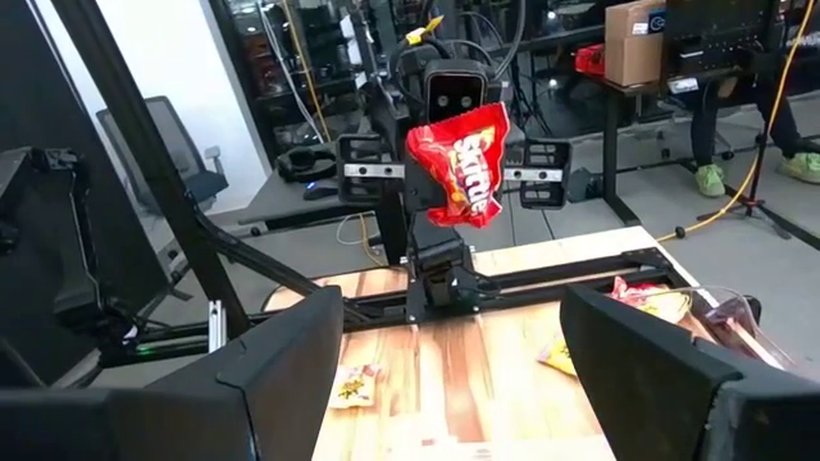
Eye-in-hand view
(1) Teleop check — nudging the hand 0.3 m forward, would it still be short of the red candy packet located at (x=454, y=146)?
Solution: no
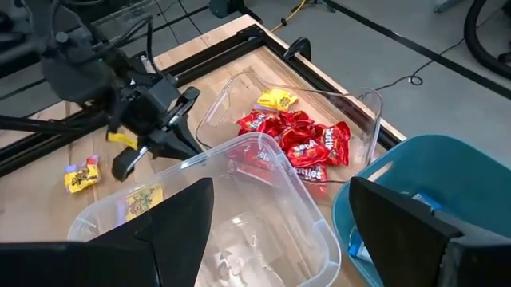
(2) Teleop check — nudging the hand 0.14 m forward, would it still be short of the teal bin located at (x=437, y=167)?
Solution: yes
